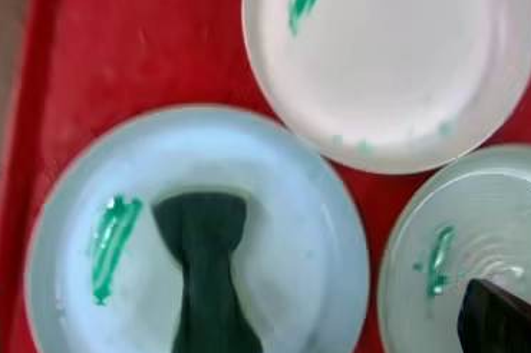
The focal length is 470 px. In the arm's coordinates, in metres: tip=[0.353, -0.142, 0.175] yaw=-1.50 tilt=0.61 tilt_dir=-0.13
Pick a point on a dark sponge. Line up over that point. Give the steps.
Dark sponge: at (207, 277)
Spot straight below the gripper: (186, 245)
Offset right in the image ≈ 0.011 m
Offset up in the image ≈ -0.016 m
Image right, in the arm's axes = (cos(yaw), sin(yaw)) = (cos(-1.50), sin(-1.50)) = (0.071, -0.997)
Image up, in the arm's axes = (-sin(yaw), cos(yaw)) = (0.997, 0.071)
Move = offset right × image right + offset up × image up = 0.011 × (0.071, -0.997) + (-0.016) × (0.997, 0.071) = (-0.015, -0.012) m
Goal = tip + move = (0.353, -0.142) + (-0.015, -0.012) = (0.338, -0.154) m
Distance to move = √((-0.015)² + (-0.012)²) = 0.019 m
Lined up before moving (within 0.02 m)? 0.019 < 0.02, so yes
